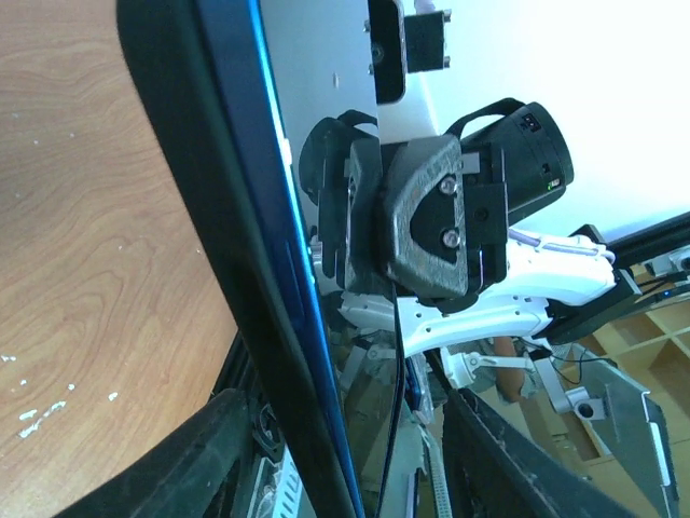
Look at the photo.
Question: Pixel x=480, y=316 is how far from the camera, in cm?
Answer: 45 centimetres

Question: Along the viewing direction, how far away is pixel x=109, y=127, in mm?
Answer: 424 millimetres

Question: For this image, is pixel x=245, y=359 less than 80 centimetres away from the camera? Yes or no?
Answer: Yes

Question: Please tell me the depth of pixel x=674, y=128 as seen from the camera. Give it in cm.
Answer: 63 centimetres

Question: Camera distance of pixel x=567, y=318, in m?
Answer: 0.45 metres

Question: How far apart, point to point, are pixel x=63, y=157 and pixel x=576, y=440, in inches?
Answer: 153 inches

